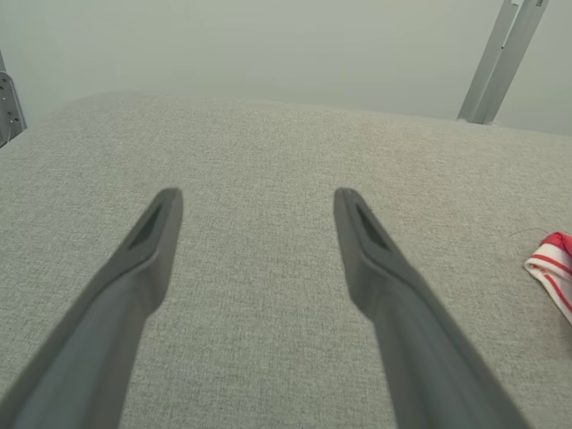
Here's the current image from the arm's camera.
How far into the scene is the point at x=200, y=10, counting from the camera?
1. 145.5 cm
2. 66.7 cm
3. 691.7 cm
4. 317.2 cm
2.
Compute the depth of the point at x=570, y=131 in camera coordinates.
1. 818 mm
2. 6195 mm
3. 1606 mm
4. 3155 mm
1.
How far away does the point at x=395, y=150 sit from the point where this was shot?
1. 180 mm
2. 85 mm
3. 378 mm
3.
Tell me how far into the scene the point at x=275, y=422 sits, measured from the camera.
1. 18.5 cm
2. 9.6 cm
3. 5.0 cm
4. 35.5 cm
1.
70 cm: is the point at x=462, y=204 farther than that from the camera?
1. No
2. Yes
1.
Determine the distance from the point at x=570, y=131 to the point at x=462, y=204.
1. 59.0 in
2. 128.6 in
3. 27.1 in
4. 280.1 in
3.
